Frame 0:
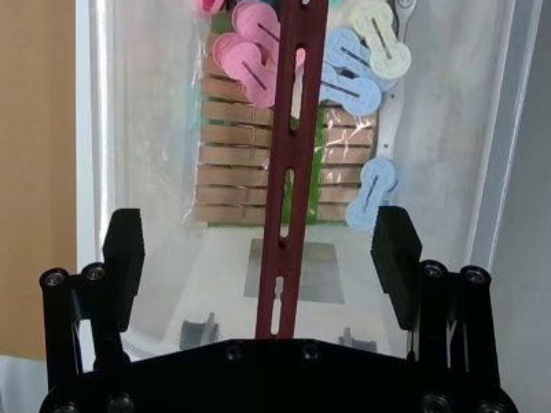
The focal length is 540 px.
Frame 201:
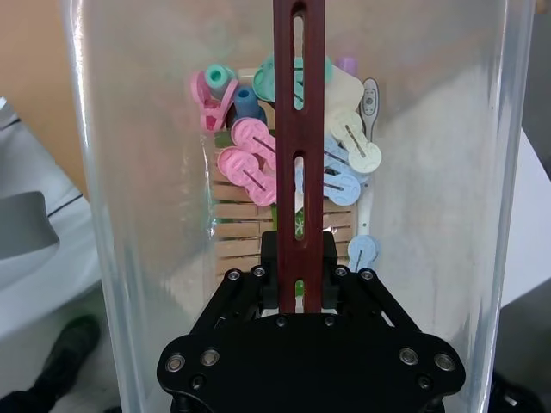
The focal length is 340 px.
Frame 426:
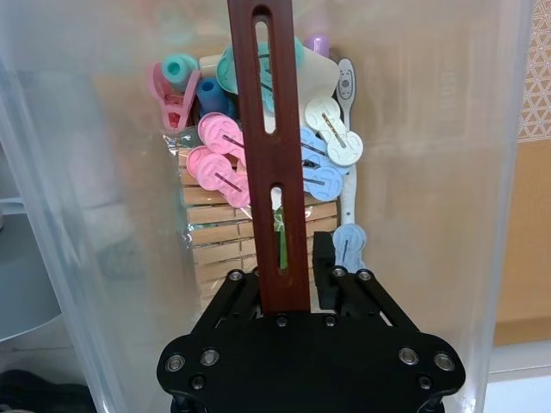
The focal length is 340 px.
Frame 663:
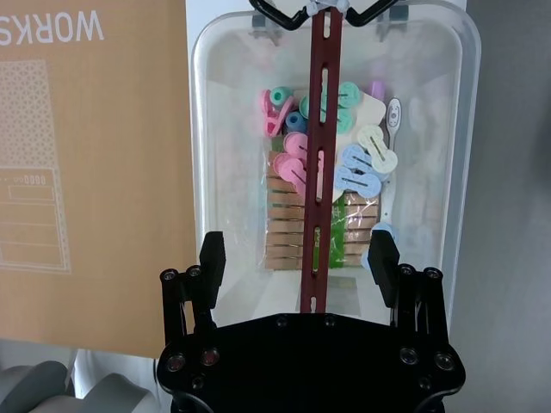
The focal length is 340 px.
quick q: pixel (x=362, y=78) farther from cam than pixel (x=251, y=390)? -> yep
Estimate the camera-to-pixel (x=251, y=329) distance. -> 11.9 centimetres
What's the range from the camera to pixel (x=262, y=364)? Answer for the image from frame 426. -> 10.7 centimetres
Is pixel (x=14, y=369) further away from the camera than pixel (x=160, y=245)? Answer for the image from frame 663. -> yep
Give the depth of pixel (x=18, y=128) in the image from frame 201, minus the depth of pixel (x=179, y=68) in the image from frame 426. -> 33.8 centimetres
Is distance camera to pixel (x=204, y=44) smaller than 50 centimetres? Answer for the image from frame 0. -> yep
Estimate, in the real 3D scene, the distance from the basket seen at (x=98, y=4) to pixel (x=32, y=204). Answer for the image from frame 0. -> 28.4 centimetres
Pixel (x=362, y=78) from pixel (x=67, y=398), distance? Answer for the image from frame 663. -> 72.3 centimetres
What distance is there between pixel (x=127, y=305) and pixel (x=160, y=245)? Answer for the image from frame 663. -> 12.3 centimetres
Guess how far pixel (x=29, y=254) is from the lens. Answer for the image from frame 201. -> 43.8 centimetres
